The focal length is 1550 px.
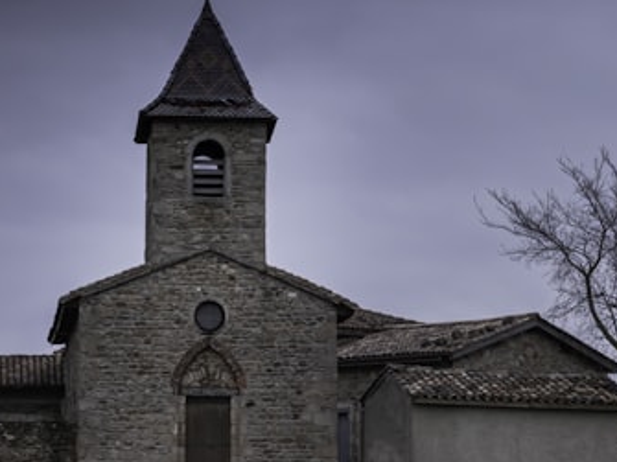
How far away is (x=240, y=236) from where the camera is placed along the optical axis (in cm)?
3998

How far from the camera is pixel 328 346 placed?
37.0 meters

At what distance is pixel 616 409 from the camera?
34.5 m

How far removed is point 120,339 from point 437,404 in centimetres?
771

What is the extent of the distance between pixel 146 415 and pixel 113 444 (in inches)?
40.8

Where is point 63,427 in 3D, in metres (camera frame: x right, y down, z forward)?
(-5.63, 4.54, 35.33)

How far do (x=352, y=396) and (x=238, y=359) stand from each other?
12.1 feet

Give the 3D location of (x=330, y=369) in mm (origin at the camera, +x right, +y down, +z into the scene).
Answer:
(516, 3284, 36928)

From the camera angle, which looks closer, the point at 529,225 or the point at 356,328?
the point at 529,225

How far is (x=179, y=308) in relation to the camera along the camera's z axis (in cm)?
3647

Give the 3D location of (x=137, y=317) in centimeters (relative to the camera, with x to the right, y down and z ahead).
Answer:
(-403, 204, 3627)

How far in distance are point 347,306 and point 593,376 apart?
6124mm

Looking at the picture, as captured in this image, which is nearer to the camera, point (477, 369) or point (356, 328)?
point (477, 369)

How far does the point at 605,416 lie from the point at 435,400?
13.1ft

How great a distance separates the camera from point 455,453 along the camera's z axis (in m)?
33.5

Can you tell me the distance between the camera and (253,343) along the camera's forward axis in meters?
36.7

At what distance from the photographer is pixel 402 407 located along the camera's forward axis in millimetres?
34114

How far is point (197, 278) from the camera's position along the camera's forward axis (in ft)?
120

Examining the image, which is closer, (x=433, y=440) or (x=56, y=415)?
(x=433, y=440)

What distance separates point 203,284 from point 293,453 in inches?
178

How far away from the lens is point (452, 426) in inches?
1324
